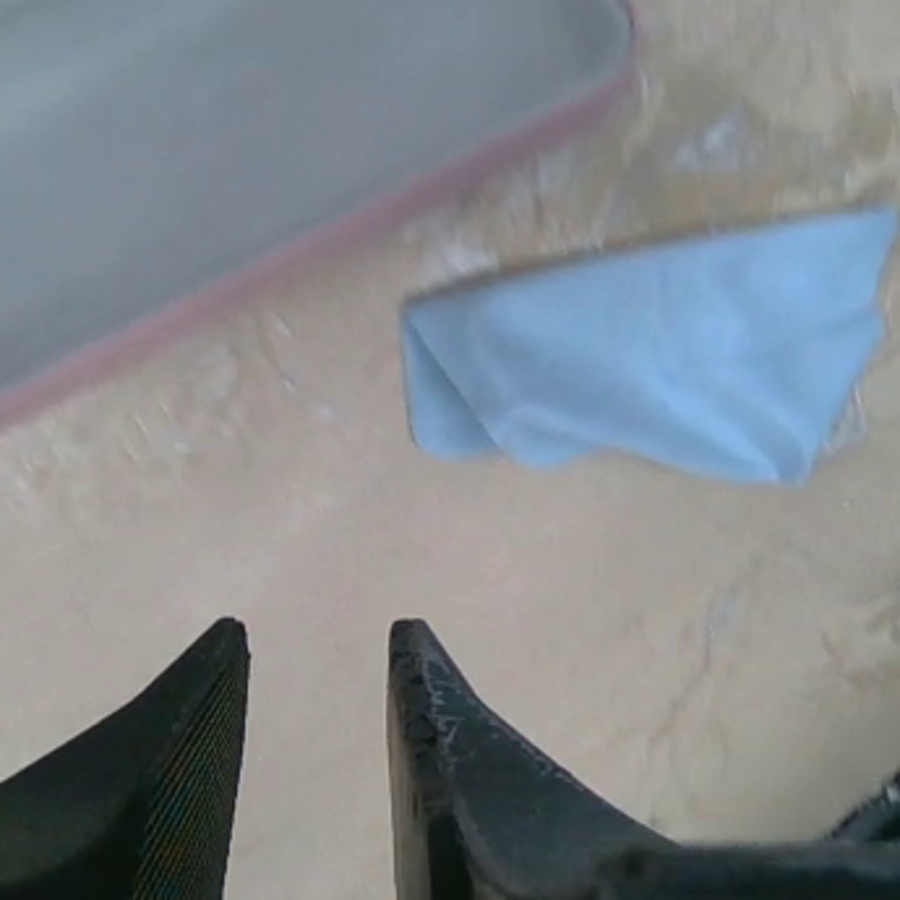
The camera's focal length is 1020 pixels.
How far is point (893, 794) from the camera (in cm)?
38.6
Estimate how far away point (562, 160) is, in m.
0.252
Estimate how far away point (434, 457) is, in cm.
28.0
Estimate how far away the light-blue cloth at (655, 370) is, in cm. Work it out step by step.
Actual size ≈ 13.8 cm
Opposite edges: (411, 406), (881, 338)
Apparent size = sqrt((881 - 411)^2 + (406 - 338)^2) = 475 px
Depth = focal length * actual size / apparent size = 1020 * 13.8 / 475 = 29.6 cm
